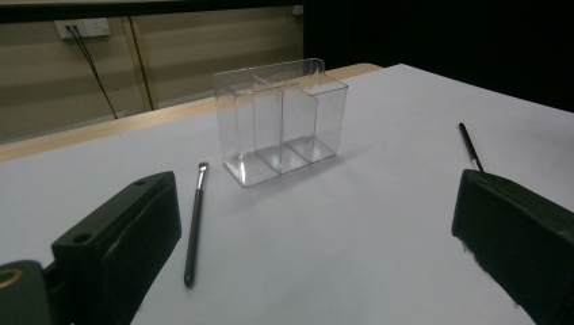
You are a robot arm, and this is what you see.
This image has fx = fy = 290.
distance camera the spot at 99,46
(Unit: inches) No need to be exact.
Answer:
The camera is separated from the spot at 99,46 by 47 inches.
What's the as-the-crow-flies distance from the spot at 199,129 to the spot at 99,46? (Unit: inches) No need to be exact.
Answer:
As the crow flies, the spot at 199,129 to the spot at 99,46 is 44 inches.
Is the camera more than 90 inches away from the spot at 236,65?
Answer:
no
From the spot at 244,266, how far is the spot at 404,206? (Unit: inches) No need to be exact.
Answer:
The actual distance between the spot at 244,266 and the spot at 404,206 is close to 6 inches.
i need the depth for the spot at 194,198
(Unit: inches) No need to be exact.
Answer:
The camera's distance to the spot at 194,198 comes out to 11 inches.
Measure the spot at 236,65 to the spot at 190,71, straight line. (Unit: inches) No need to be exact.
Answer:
Between the spot at 236,65 and the spot at 190,71, the distance is 11 inches.
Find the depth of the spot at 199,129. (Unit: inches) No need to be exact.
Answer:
From the viewpoint of this photo, the spot at 199,129 is 16 inches away.
